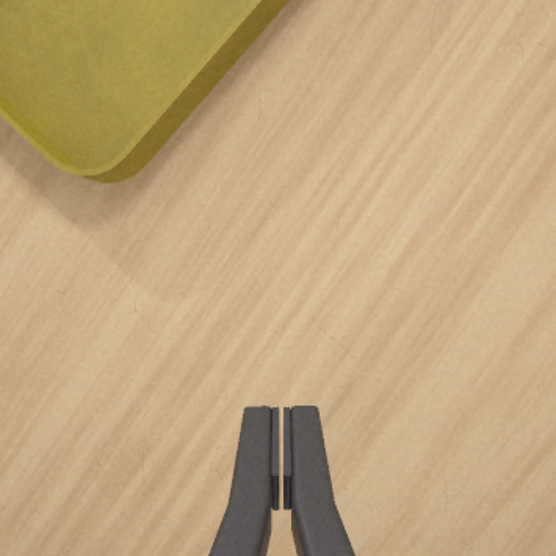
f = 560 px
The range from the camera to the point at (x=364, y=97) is 300 millimeters.
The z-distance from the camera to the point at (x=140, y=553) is 324 millimeters.
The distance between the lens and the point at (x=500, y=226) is 295 millimeters.
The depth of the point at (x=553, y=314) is 294 millimeters.
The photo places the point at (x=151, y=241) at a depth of 316 millimeters.
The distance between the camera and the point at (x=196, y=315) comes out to 315 millimeters.
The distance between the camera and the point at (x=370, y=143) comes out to 301 millimeters.
